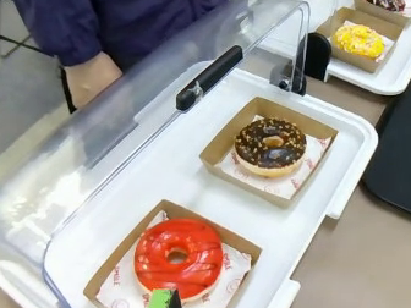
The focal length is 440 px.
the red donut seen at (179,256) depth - 46 cm
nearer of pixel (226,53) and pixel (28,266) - pixel (28,266)
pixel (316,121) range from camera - 59 cm
